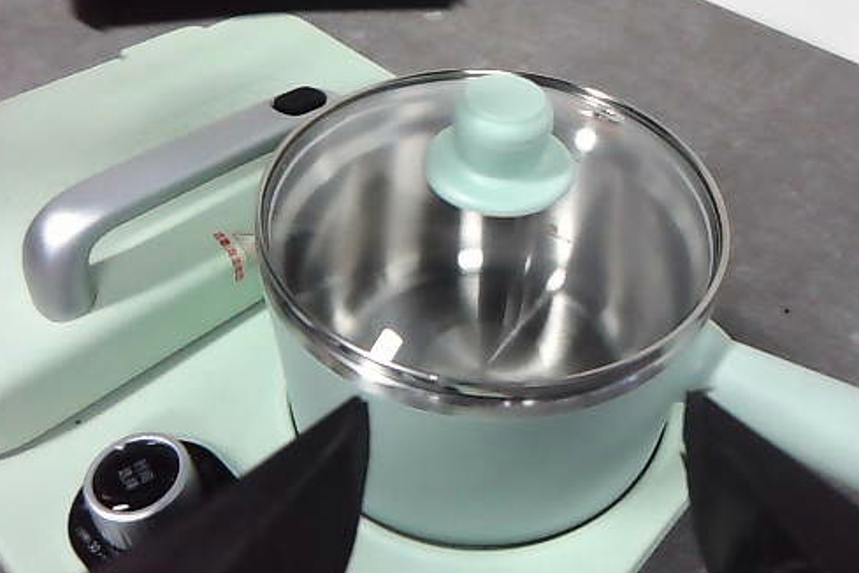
(1) Gripper vs the knob seen at <143, 480> in the camera picture: move up or move down to point straight at it?
Solution: down
(2) how far ahead along the gripper direction is the knob seen at <143, 480>
Give it in metres. A rough figure will do. Just the number.
Solution: 0.11
(3) sideways offset the knob seen at <143, 480> vs gripper
Give it in metres. A rough figure will do. Just the number. Use signs: + is right.
Solution: -0.13
